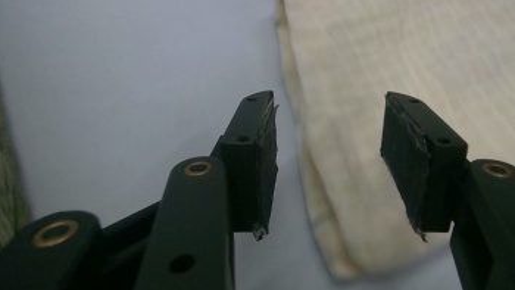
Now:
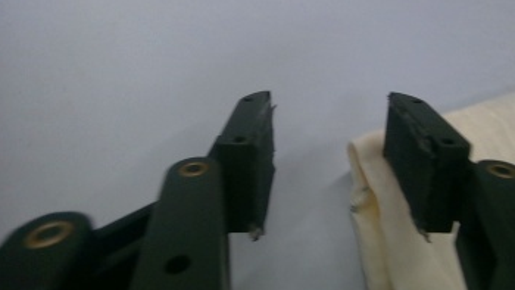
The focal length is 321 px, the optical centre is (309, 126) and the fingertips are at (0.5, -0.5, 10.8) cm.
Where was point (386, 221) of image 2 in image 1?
[290, 8]
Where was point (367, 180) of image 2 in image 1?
out of view
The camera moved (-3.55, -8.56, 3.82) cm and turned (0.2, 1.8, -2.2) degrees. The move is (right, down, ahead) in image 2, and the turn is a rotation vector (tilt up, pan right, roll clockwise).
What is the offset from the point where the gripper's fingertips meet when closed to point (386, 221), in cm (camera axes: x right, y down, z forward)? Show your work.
In image 1: (290, 8)
Lens distortion: small
Corrected for the turn = (290, 8) rotated by (-0.2, -1.8, 2.2) degrees = (284, 8)
Shift in y = 8 - 221 = -213 px
Pixels from centre = 8 - 126 = -118 px
Depth = (focal length × move down - pixels from centre × move ahead) / shift = (321 × (-8.56) - (-118) × 3.82) / (-213) = (-2747.76 - (-450.76)) / (-213) = -2297 / (-213) = 10.8 cm
Right of the camera = (x - centre x) × depth / focal length = (386 - 309) × 10.8 / 321 = 2.6 cm
Down from the camera = (y - centre y) × depth / focal length = (221 - 126) × 10.8 / 321 = 3.2 cm
From the fingertips = (right, down, depth) - fingertips = (2.6, 3.2, 10.8) - (0.5, -0.5, 10.8) = (2.1, 3.7, 0.0) cm
Between the fingers? no
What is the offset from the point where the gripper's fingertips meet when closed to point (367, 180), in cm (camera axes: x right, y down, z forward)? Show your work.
In image 1: out of view, so can't triangulate
Depth by eye ≈ 11.2 cm
Right of the camera = (x - centre x) × depth / focal length = (367 - 309) × 11.2 / 321 = 2.0 cm
Down from the camera = (y - centre y) × depth / focal length = (180 - 126) × 11.2 / 321 = 1.9 cm
From the fingertips = (right, down, depth) - fingertips = (2.0, 1.9, 11.2) - (0.5, -0.5, 10.8) = (1.5, 2.4, 0.4) cm
Between the fingers? no
